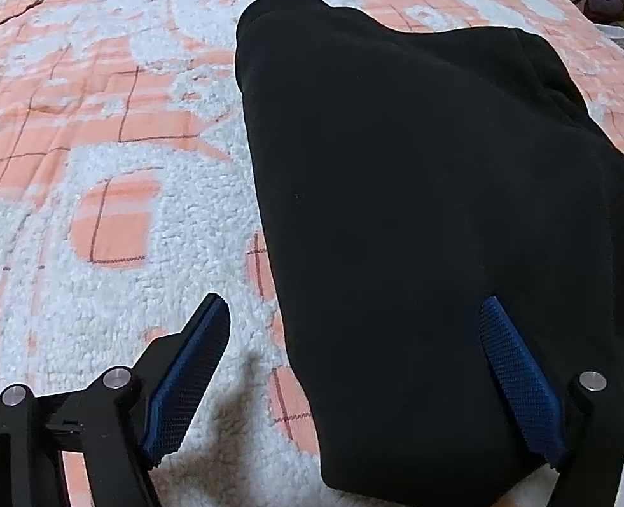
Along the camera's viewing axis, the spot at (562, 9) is 0.448 meters out.
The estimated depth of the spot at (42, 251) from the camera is 0.157 meters.
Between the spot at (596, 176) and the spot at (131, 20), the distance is 0.371 meters.
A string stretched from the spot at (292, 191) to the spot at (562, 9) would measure 0.635 meters.
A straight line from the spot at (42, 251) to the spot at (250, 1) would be 0.288 meters long.
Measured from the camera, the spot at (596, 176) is 0.132 meters away.
